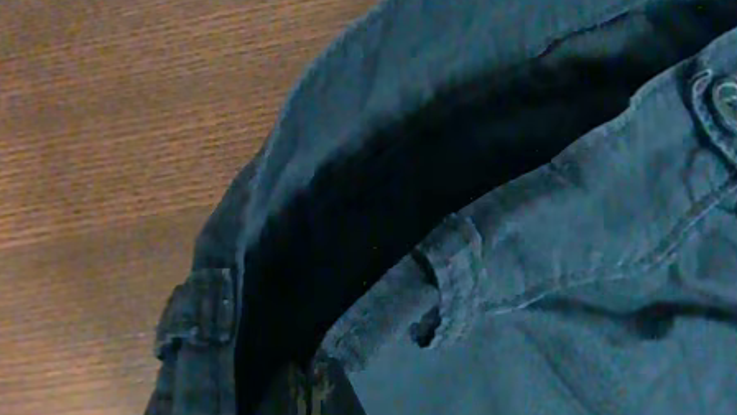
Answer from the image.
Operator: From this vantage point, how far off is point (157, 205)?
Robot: approx. 18.7 cm
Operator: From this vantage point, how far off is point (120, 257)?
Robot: approx. 18.8 cm
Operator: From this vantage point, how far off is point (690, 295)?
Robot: approx. 18.6 cm
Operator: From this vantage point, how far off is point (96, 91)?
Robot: approx. 18.4 cm
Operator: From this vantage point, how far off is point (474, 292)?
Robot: approx. 16.7 cm
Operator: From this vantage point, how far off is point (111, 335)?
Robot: approx. 19.0 cm
